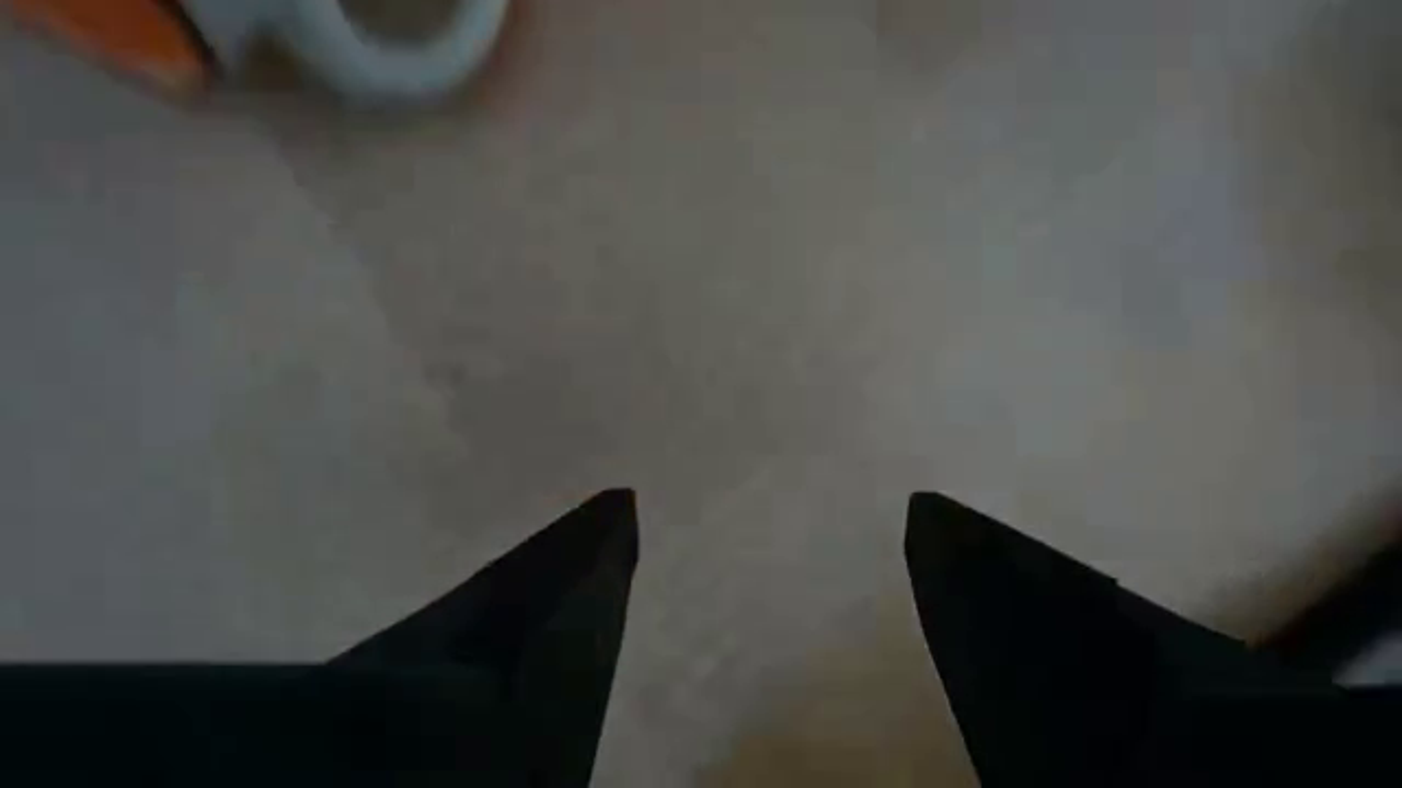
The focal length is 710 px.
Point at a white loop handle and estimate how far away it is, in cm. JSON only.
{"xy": [382, 73], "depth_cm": 13.8}
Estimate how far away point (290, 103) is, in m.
0.136
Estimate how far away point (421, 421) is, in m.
0.146
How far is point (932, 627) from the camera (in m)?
0.096
